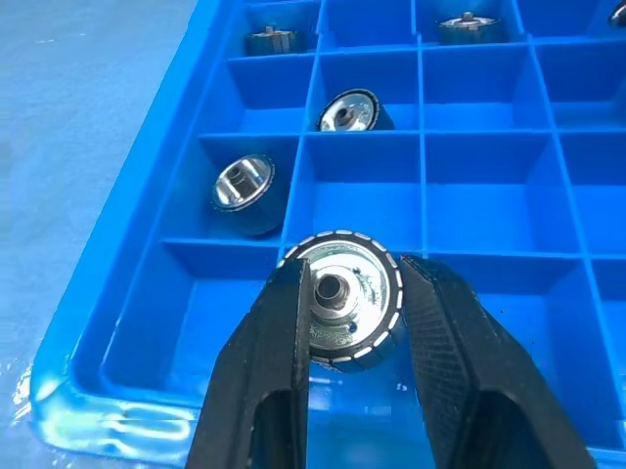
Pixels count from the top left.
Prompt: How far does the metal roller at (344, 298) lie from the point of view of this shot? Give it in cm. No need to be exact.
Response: ~10 centimetres

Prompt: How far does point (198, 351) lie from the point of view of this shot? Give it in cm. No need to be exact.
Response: ~15 centimetres

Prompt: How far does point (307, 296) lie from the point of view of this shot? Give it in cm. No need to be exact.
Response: ~9 centimetres

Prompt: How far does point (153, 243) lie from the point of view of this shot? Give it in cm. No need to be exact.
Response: ~14 centimetres

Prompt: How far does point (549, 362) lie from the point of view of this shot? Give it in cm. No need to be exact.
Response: ~13 centimetres

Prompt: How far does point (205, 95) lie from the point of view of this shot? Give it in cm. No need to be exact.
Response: ~18 centimetres

